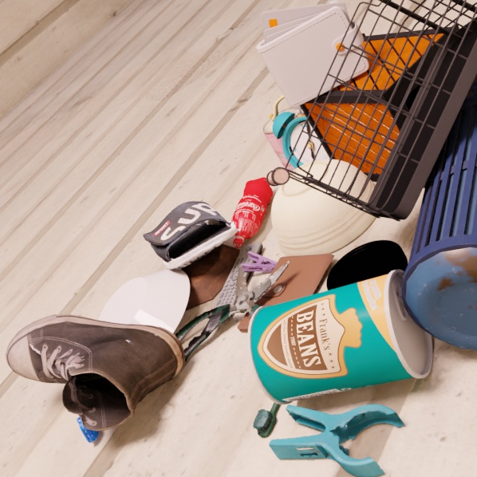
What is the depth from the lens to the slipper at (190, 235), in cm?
103.9
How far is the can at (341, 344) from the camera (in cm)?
68.8
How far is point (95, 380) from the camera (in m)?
0.804
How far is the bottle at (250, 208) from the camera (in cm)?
104.5
